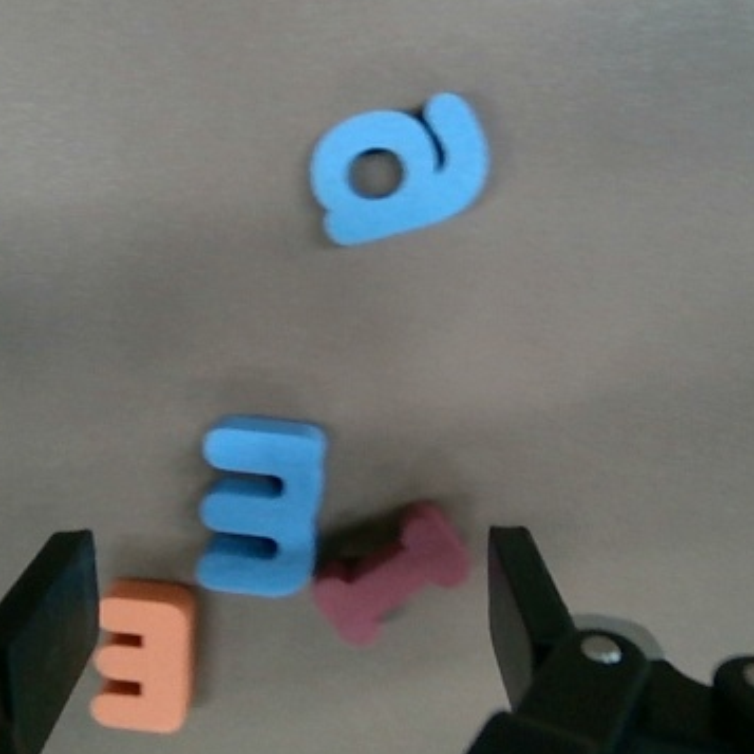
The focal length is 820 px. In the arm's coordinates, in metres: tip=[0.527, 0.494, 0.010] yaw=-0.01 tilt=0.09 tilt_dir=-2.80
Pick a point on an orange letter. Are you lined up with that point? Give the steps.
Orange letter: pixel (144, 666)
Where the gripper would land: (295, 542)
Gap right in the picture ≈ -0.034 m
Gap up in the picture ≈ -0.029 m
Picture right, in the arm's axes = (cos(yaw), sin(yaw)) = (cos(-0.01), sin(-0.01)) = (1.000, -0.010)
Picture up, in the arm's axes = (-sin(yaw), cos(yaw)) = (0.010, 1.000)
Move = gap right × picture right + gap up × picture up = -0.034 × (1.000, -0.010) + (-0.029) × (0.010, 1.000) = (-0.034, -0.029) m
Target = tip + move = (0.527, 0.494) + (-0.034, -0.029) = (0.493, 0.465) m
Length of the move = √((-0.034)² + (-0.029)²) = 0.045 m
Lined up (within 0.02 m)? 0.045 ≥ 0.02, so no
